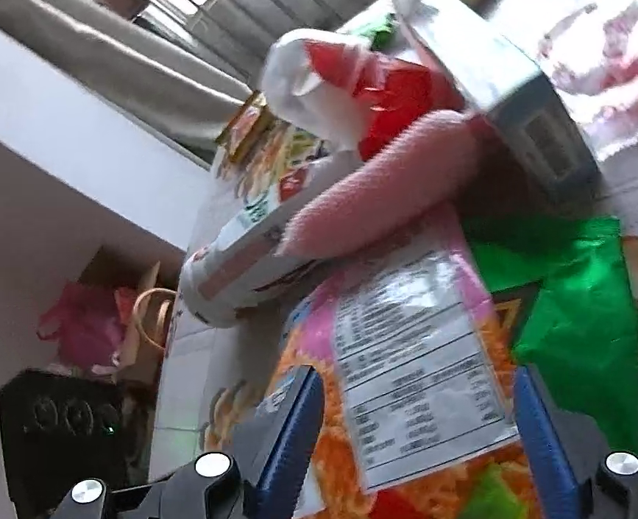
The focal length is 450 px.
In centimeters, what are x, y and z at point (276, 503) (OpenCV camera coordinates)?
(-1.1, 4.7, 8.0)

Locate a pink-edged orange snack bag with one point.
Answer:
(419,425)

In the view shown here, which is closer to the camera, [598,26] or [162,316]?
[598,26]

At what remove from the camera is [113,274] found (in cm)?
120.7

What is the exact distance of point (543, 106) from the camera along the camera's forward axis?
0.466ft

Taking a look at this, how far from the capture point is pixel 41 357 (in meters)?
1.13

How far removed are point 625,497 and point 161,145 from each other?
4.365ft

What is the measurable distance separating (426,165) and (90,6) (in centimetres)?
142.9

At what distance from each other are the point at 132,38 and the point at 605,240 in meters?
1.47

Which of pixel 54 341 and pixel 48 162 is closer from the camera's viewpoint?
pixel 48 162

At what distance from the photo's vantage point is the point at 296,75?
0.819 ft

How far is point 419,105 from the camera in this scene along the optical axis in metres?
0.23

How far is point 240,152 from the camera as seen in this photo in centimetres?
52.7

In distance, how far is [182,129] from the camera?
1.28 metres

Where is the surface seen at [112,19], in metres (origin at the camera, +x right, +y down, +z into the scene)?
(-0.690, -0.729, 1.174)

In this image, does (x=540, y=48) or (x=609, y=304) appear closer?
(x=609, y=304)

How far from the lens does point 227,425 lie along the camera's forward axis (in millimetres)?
300

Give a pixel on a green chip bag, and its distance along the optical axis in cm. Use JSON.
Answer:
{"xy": [573, 299], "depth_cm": 13.7}

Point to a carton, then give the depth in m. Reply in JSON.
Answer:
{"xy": [500, 93], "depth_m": 0.141}

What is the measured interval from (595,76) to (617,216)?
0.288ft
